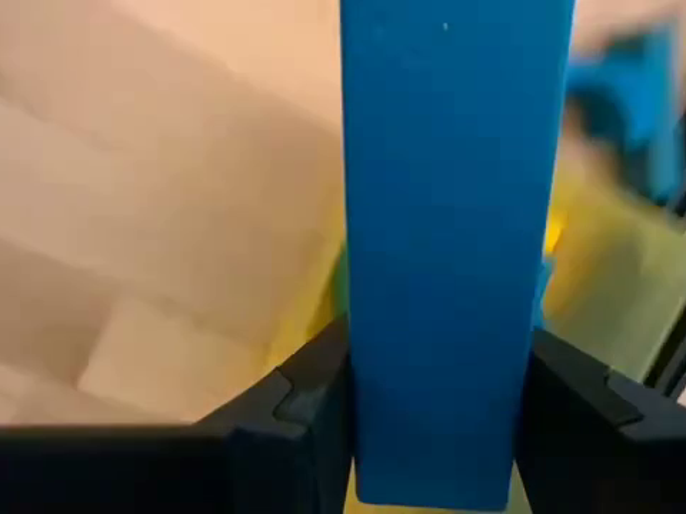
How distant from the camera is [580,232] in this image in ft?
0.684

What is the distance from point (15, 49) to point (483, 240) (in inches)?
7.15

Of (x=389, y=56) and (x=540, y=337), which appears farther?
(x=540, y=337)

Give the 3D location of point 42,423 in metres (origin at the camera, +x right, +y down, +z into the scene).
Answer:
(-0.123, 0.069, 0.202)

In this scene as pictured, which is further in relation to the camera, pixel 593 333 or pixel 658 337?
pixel 593 333

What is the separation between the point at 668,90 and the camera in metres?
0.186

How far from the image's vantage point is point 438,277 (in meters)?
0.071

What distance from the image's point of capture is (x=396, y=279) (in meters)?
0.072

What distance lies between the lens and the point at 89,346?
19.7 centimetres

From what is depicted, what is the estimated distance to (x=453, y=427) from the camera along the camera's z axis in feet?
0.264

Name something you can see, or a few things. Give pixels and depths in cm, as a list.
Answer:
- long blue bar (456,227): 6.8 cm

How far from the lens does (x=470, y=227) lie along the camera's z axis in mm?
67

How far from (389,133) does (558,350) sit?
47 mm

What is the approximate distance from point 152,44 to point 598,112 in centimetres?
18.4

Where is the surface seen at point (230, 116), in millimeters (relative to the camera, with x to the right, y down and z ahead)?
(-43, -55, 184)

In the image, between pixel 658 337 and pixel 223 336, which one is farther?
pixel 223 336

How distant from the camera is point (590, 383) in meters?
0.065

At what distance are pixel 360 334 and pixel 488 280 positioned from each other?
2.2cm
